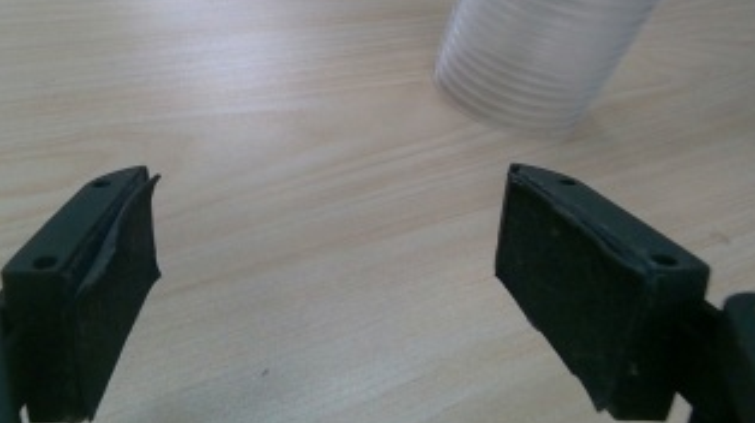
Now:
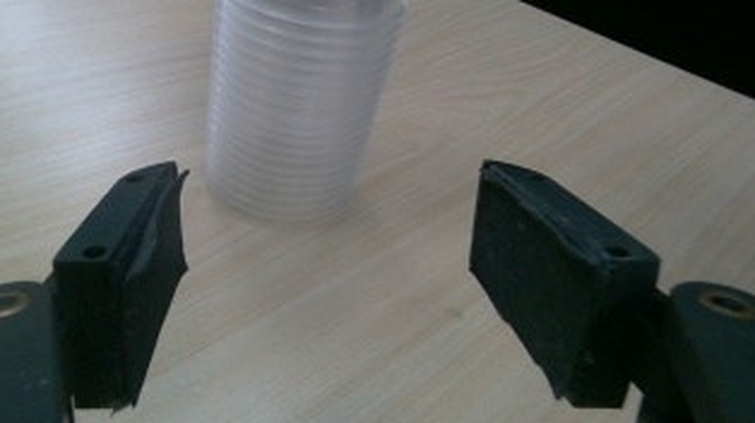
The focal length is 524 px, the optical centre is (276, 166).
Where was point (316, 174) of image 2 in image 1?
[575, 75]
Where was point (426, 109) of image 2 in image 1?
[672, 47]
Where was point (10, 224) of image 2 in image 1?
[264, 88]
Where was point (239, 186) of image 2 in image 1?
[485, 81]
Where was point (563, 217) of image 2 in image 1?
on the gripper
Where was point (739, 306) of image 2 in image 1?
on the gripper
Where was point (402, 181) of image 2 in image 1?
[648, 111]
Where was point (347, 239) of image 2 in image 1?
[589, 153]
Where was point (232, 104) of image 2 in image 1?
out of view
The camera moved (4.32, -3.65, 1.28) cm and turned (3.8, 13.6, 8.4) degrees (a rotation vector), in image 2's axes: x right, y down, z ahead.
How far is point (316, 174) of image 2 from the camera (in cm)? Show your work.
Match in image 1: (575, 75)
Lens distortion: small
Corrected for the turn = (575, 75) rotated by (-3.8, -13.6, -8.4) degrees = (414, 88)
Disparity in x = 414 - 316 = 98 px
Pixels from centre = 414 - 276 = 138 px
Depth = (focal length · move right - pixels from centre · move ahead) / disparity = (524 · 4.32 - 138 · 1.28) / 98 = (2263.68 - 176.64) / 98 = 2087.04 / 98 = 21.3 cm
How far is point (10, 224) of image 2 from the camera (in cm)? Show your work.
Match in image 1: (264, 88)
Lens distortion: small
Corrected for the turn = (264, 88) rotated by (-3.8, -13.6, -8.4) degrees = (128, 133)
Disparity in x = 128 - 10 = 118 px
Pixels from centre = 128 - 276 = -148 px
Depth = (focal length · move right - pixels from centre · move ahead) / disparity = (524 · 4.32 - (-148) · 1.28) / 118 = (2263.68 - (-189.44)) / 118 = 2453.12 / 118 = 20.8 cm
